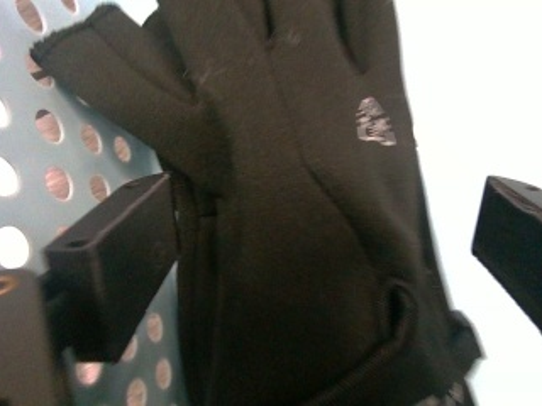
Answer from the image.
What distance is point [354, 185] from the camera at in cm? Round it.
9 centimeters.

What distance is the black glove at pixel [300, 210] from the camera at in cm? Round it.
9 centimeters.

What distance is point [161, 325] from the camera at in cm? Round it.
12 centimeters.

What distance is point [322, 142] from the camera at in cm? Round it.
9 centimeters.

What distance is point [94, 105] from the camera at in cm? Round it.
10 centimeters.

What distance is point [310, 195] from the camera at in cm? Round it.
9 centimeters.

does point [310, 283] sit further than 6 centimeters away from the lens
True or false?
True.

